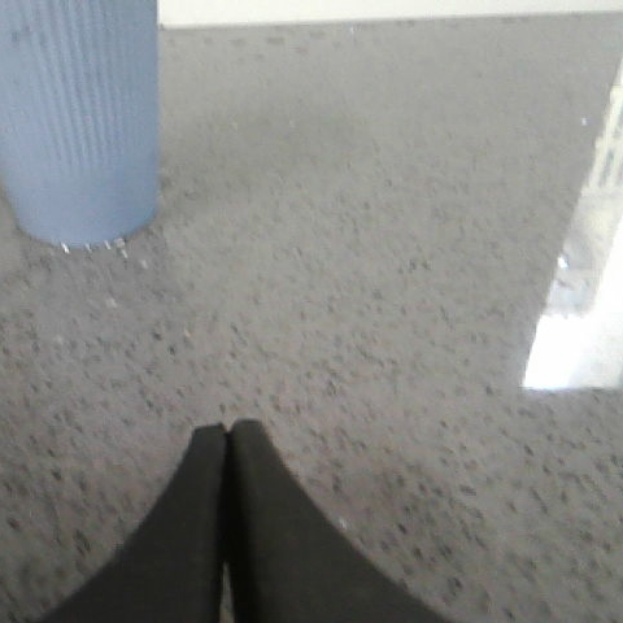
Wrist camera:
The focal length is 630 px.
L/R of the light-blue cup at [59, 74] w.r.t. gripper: Left.
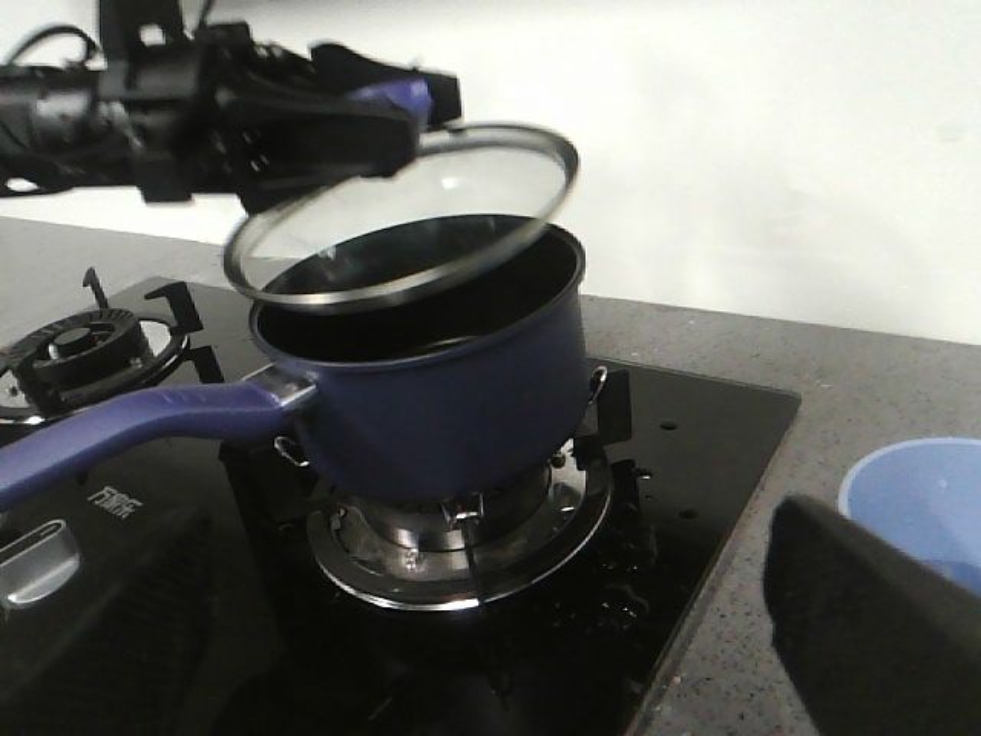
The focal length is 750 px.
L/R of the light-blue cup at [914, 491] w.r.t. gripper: Right.
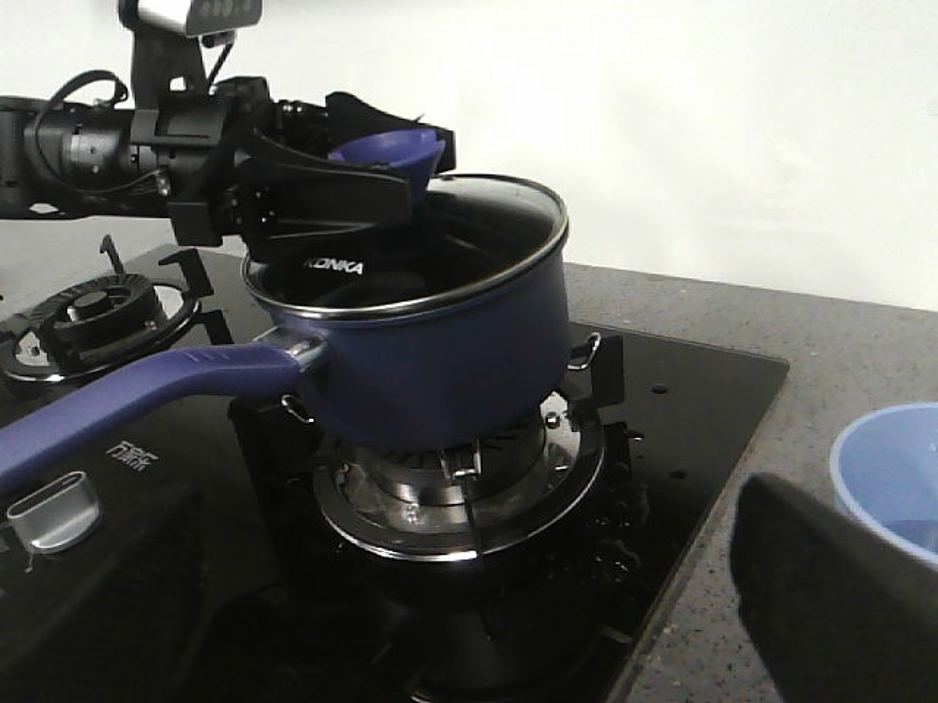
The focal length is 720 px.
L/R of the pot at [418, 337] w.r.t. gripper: Left.
